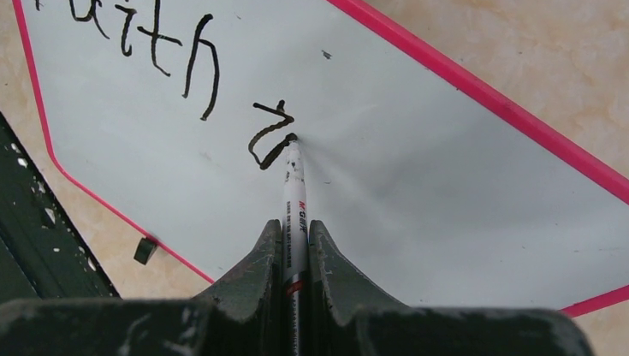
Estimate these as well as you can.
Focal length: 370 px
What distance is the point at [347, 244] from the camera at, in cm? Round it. 22 centimetres
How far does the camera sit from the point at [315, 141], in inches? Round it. 7 inches
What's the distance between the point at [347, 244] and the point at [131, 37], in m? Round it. 0.16 metres
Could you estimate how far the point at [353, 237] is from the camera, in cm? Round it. 21 centimetres
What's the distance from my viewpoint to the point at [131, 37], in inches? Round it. 8 inches
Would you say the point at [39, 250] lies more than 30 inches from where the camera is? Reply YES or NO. NO
